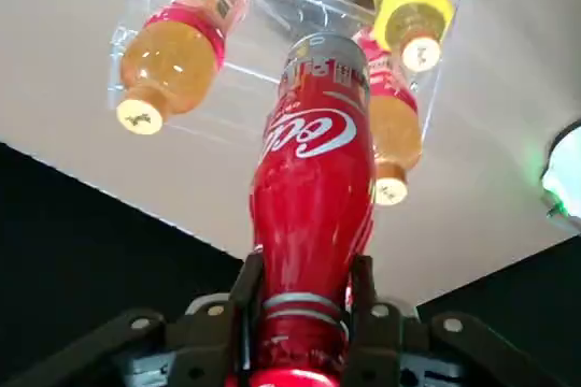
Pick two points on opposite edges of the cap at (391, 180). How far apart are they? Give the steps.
Physical span ≈ 3.1 cm
Edges: (391, 163), (391, 204)
Span in the image = 204 − 163 = 41 px
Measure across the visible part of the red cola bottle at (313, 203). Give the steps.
Physical span ≈ 4.4 cm
Edges: (251, 199), (371, 208)
Span in the image = √((371 − 251)² + (208 − 199)²) = 120 px
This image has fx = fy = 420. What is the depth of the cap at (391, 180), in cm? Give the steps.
Depth = focal length × physical span ÷ span in the image = 420 × 3.1 ÷ 41 = 31.8 cm
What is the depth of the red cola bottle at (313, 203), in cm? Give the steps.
Depth = focal length × physical span ÷ span in the image = 420 × 4.4 ÷ 120 = 15.4 cm
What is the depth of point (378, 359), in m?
0.081
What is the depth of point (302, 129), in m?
0.164
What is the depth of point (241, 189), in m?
0.751
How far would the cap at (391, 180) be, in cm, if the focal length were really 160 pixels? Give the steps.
Depth = focal length × physical span ÷ span in the image = 160 × 3.1 ÷ 41 = 12.1 cm
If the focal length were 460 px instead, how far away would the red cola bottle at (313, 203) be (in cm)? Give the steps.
Depth = focal length × physical span ÷ span in the image = 460 × 4.4 ÷ 120 = 16.9 cm
